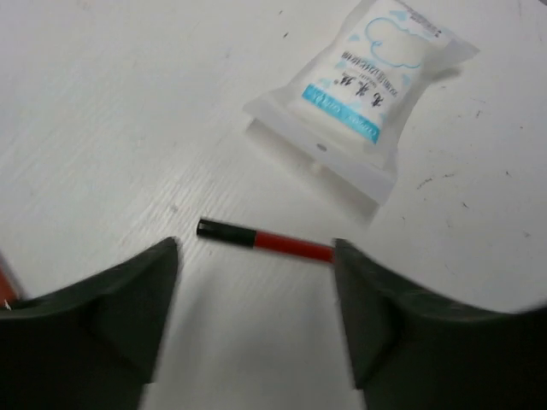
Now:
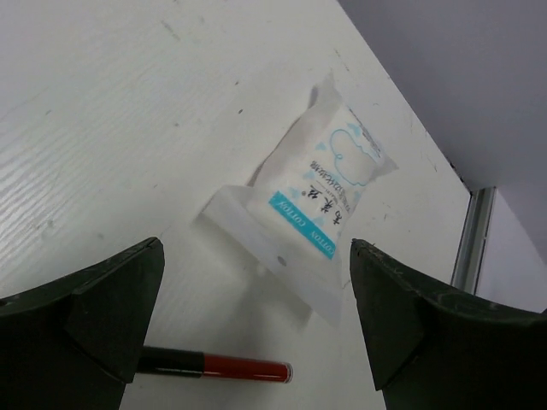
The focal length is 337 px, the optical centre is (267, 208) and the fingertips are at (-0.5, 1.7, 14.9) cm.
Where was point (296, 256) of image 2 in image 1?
[337, 142]
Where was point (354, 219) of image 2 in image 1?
[428, 118]
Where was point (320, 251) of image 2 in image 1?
[360, 134]
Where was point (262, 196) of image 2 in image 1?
[296, 91]
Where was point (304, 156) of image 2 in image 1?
[335, 49]
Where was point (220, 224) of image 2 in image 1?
[264, 123]
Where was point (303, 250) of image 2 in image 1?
[343, 136]
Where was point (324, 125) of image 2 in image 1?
[359, 19]
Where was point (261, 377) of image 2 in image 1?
[309, 255]
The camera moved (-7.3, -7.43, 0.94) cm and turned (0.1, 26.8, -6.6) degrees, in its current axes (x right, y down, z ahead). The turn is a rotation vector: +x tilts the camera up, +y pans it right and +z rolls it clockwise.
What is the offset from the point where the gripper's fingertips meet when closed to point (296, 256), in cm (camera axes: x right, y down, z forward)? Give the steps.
Same point in image 1: (337, 142)
Lens distortion: small
Corrected for the turn = (337, 142) rotated by (-0.1, -26.8, 6.6) degrees = (184, 141)
Disparity in y = 141 - 256 = -115 px
Pixels from centre = 141 - 208 = -67 px
Depth = (focal length * move down - pixels from centre * move ahead) / disparity = (337 * (-7.43) - (-67) * 0.94) / (-115) = (-2503.91 - (-62.98)) / (-115) = -2440.93 / (-115) = 21.2 cm
Right of the camera = (x - centre x) * depth / focal length = (296 - 267) * 21.2 / 337 = 1.8 cm
Down from the camera = (y - centre y) * depth / focal length = (256 - 208) * 21.2 / 337 = 3.0 cm
From the fingertips = (right, down, depth) - fingertips = (1.8, 3.0, 21.2) - (-0.5, 1.7, 14.9) = (2.3, 1.3, 6.3) cm
Is that point where the fingertips would close? no
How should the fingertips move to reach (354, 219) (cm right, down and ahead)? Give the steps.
Same point in image 1: (428, 118)
Lens distortion: small
Corrected for the turn = (428, 118) rotated by (-0.1, -26.8, 6.6) degrees = (268, 136)
Disparity in x = 268 - 354 = -86 px
Pixels from centre = 268 - 267 = 1 px
Depth = (focal length * move right - pixels from centre * move ahead) / disparity = (337 * (-7.3) - 1 * 0.94) / (-86) = (-2460.1 - 0.94) / (-86) = -2461.04 / (-86) = 28.6 cm
Right of the camera = (x - centre x) * depth / focal length = (354 - 267) * 28.6 / 337 = 7.4 cm
Down from the camera = (y - centre y) * depth / focal length = (219 - 208) * 28.6 / 337 = 0.9 cm
From the fingertips = (right, down, depth) - fingertips = (7.4, 0.9, 28.6) - (-0.5, 1.7, 14.9) = (7.9, -0.8, 13.7) cm
Is that point where the fingertips would close? no
